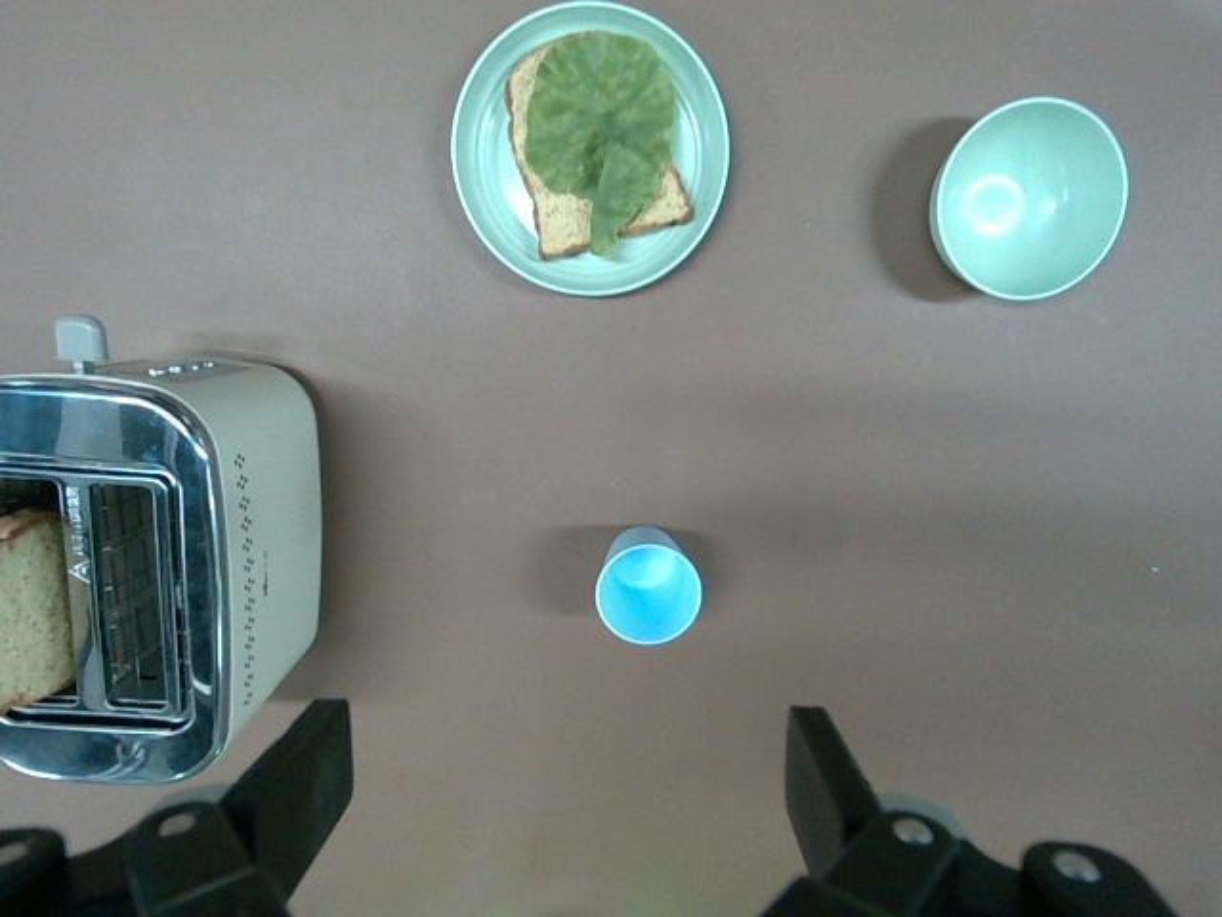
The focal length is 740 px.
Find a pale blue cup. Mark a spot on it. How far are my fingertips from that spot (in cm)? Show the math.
Where the fingertips would meet: at (570, 746), depth ≈ 16.4 cm
Pale blue cup: at (646, 593), depth ≈ 59.4 cm
Ahead = object depth - fingertip depth = 59.4 - 16.4 = 43.0 cm
Right of the fingertips ≈ 3.4 cm
Down from the fingertips ≈ 3.9 cm
Distance = sqrt(ahead^2 + right^2 + down^2) = sqrt(43.0^2 + 3.4^2 + 3.9^2) = 43.3 cm
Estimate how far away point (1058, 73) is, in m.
0.55
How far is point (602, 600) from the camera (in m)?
0.55
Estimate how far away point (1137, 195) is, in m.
0.57
